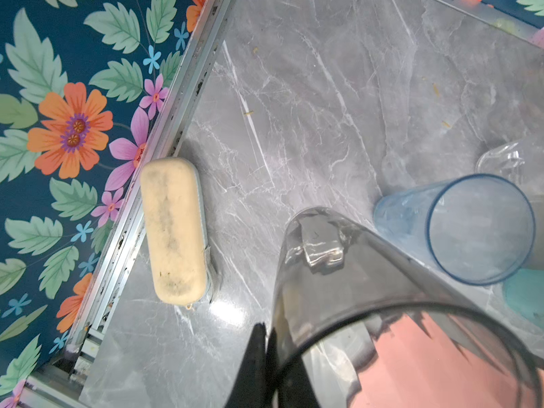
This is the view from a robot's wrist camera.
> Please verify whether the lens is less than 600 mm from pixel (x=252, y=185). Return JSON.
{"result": true}
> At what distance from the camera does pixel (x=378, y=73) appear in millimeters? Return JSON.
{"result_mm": 317}
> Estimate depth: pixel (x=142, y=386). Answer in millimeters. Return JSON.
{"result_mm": 340}
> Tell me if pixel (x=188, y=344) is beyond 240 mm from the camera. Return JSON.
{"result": true}
